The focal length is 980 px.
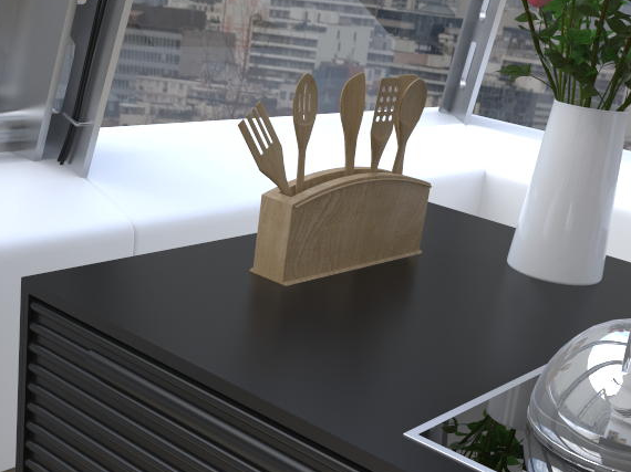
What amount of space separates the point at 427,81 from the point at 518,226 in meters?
2.54

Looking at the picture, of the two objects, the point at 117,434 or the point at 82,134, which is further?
the point at 82,134

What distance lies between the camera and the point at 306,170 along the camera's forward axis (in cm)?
311

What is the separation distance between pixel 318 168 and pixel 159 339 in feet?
6.61

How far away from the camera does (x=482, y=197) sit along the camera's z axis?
12.3 ft

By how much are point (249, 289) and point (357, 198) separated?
241mm

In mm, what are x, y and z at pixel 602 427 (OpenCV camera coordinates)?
(294, 196, 1005)

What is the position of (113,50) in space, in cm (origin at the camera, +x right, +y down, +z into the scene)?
(-49, -45, 239)

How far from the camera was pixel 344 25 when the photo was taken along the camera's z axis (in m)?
3.53

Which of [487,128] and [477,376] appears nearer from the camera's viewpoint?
[477,376]

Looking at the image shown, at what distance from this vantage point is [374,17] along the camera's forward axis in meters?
3.63

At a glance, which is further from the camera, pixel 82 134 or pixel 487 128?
pixel 487 128

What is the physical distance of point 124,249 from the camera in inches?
95.8

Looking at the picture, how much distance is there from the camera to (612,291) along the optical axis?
164 cm

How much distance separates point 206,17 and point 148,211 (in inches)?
30.6

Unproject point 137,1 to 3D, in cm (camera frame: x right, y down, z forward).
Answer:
(-50, -65, 278)

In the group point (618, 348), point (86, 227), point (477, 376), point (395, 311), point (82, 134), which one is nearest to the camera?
point (618, 348)

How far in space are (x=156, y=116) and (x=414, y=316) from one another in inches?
73.6

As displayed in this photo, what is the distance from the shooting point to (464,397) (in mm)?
1144

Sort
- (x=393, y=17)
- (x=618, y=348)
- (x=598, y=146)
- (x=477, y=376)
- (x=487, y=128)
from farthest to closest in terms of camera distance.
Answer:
(x=487, y=128)
(x=393, y=17)
(x=598, y=146)
(x=477, y=376)
(x=618, y=348)

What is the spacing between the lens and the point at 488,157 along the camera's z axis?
151 inches

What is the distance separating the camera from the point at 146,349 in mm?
1183

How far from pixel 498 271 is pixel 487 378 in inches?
18.9
